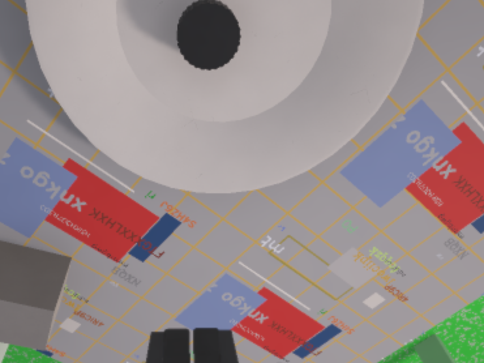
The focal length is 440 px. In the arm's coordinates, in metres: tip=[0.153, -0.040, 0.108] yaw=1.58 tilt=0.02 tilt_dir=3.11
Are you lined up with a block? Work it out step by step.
Block: pixel (8, 294)
Spot straight below the gripper: (185, 115)
Error right in the picture ≈ -0.122 m
Error up in the picture ≈ -0.105 m
Picture right, in the arm's axes = (cos(yaw), sin(yaw)) = (cos(1.58), sin(1.58)) = (-0.009, 1.000)
Picture up, in the arm's axes = (-sin(yaw), cos(yaw)) = (-1.000, -0.009)
Move = error right × picture right + error up × picture up = -0.122 × (-0.009, 1.000) + (-0.105) × (-1.000, -0.009) = (0.106, -0.121) m
New position = tip + move = (0.153, -0.040) + (0.106, -0.121) = (0.259, -0.161) m
Distance to move = √(0.106² + (-0.121)²) = 0.161 m
Lined up (within 0.02 m)? 0.161 ≥ 0.02, so no
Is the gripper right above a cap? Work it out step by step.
Cap: pixel (208, 34)
Spot straight below the gripper: (185, 115)
Error right in the picture ≈ 0.013 m
Error up in the picture ≈ 0.052 m
Picture right, in the arm's axes = (cos(yaw), sin(yaw)) = (cos(1.58), sin(1.58)) = (-0.009, 1.000)
Picture up, in the arm's axes = (-sin(yaw), cos(yaw)) = (-1.000, -0.009)
Move = error right × picture right + error up × picture up = 0.013 × (-0.009, 1.000) + 0.052 × (-1.000, -0.009) = (-0.052, 0.013) m
New position = tip + move = (0.153, -0.040) + (-0.052, 0.013) = (0.101, -0.027) m
Distance to move = √((-0.052)² + 0.013²) = 0.054 m
Lined up (within 0.02 m)? 0.054 ≥ 0.02, so no
